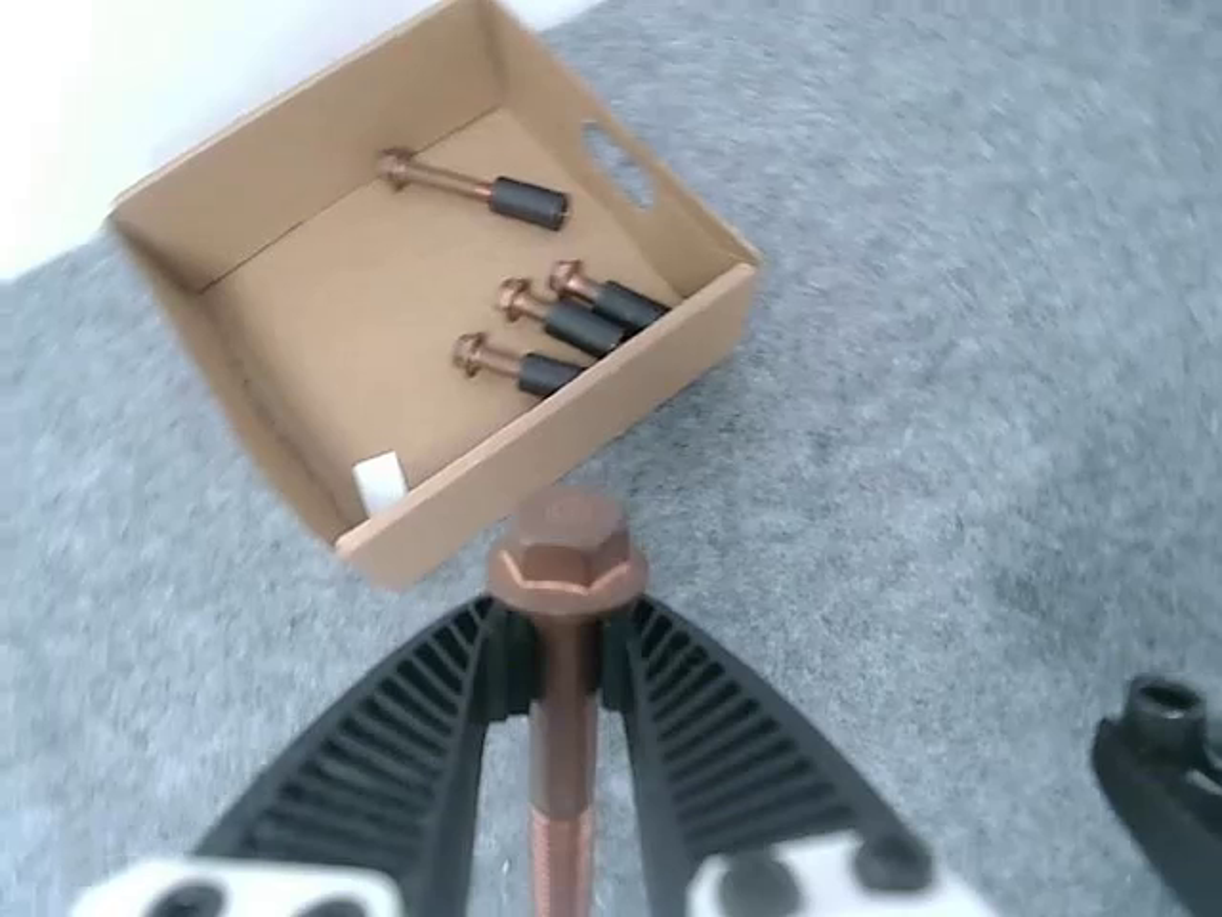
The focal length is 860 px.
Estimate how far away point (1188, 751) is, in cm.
22.5
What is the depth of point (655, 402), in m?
0.368
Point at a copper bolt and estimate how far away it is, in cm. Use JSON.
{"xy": [566, 564], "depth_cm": 11.1}
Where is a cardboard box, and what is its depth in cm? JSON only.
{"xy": [319, 291], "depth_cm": 40.0}
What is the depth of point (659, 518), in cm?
35.9
